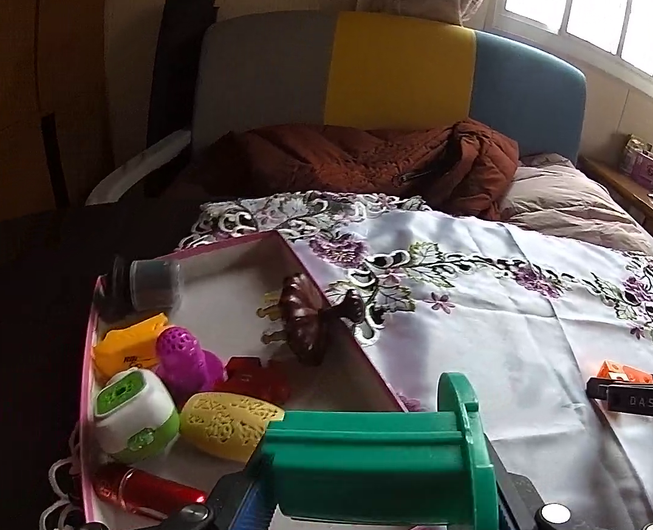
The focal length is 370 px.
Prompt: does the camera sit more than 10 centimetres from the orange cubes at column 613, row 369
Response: yes

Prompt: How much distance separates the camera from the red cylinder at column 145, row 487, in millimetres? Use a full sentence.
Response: Relative to the camera, the red cylinder at column 145, row 487 sits at a depth of 155 millimetres.

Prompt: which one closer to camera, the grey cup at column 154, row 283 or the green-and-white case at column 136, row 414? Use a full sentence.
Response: Of the grey cup at column 154, row 283 and the green-and-white case at column 136, row 414, the shallower in depth is the green-and-white case.

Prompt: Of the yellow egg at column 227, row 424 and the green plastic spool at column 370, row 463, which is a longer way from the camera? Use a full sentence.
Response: Of the two, the yellow egg at column 227, row 424 and the green plastic spool at column 370, row 463, the farther is the yellow egg.

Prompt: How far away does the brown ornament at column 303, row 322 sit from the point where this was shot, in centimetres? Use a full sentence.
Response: Relative to the camera, the brown ornament at column 303, row 322 sits at a depth of 23.2 centimetres.

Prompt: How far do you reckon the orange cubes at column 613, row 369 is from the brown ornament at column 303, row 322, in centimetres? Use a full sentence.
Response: The actual distance between the orange cubes at column 613, row 369 and the brown ornament at column 303, row 322 is close to 28.1 centimetres.

